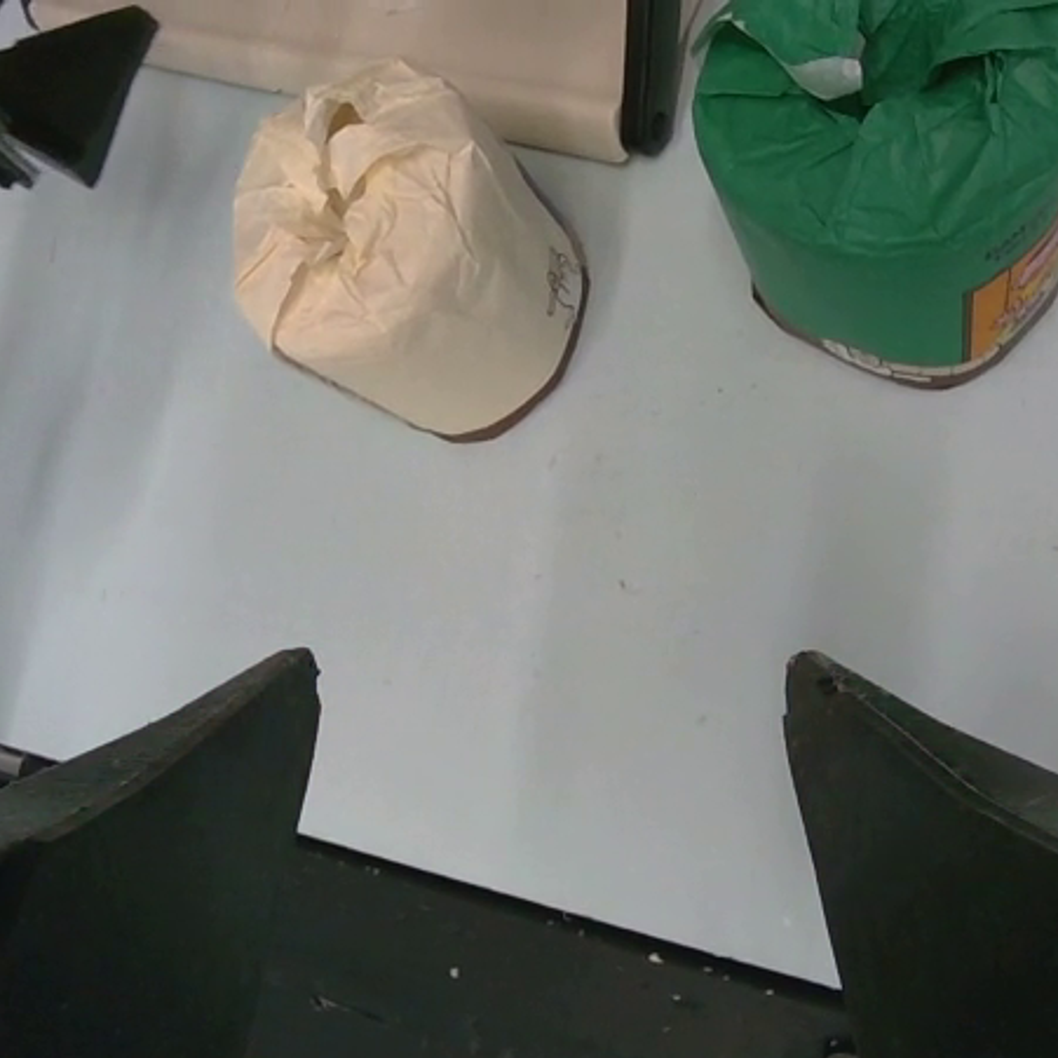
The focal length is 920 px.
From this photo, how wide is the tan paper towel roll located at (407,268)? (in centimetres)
15 cm.
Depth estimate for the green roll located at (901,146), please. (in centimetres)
24 cm.
